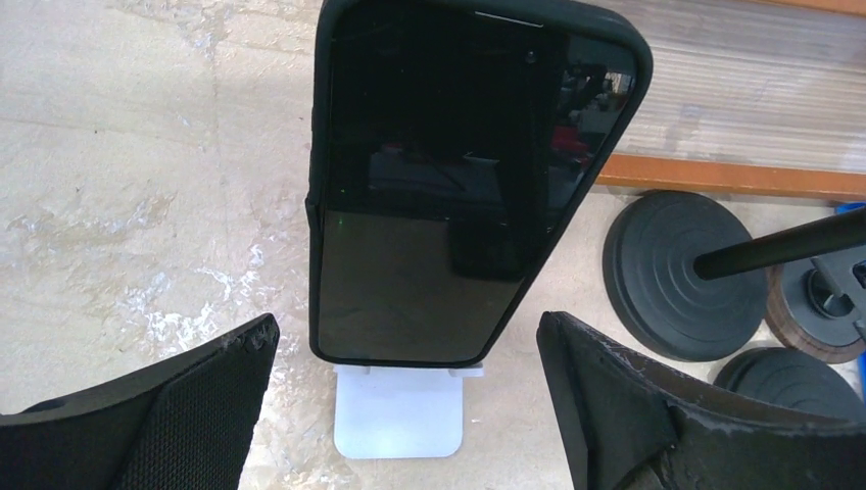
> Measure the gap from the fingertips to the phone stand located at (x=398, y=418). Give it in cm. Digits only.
9.9
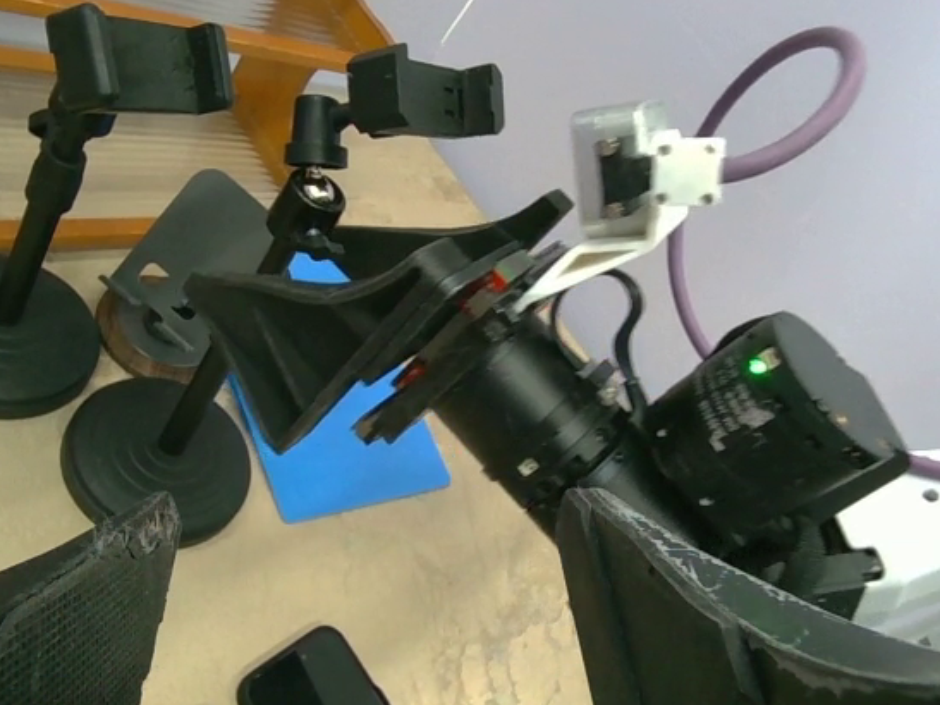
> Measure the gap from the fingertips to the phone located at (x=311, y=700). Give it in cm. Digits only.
30.5
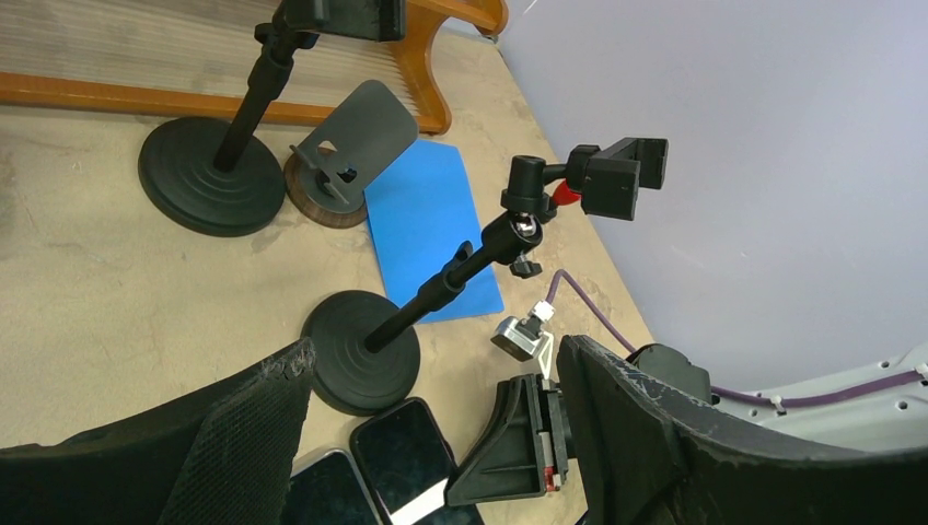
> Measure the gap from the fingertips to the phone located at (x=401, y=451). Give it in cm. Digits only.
28.0
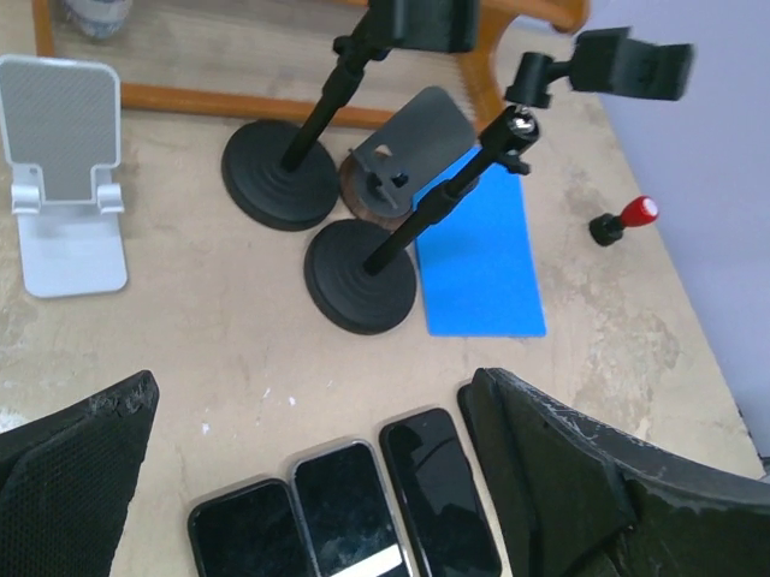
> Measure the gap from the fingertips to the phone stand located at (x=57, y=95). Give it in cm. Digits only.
26.1
